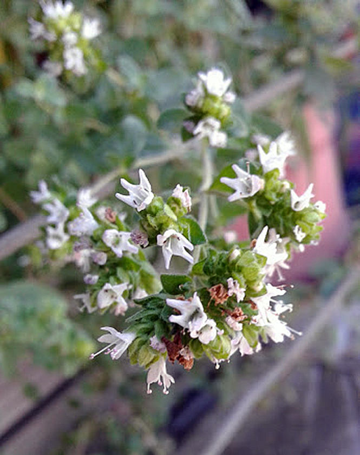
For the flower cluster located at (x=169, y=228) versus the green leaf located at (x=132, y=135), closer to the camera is the flower cluster.
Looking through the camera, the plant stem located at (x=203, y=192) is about 5 inches away.
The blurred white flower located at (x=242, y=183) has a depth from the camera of 4 inches.
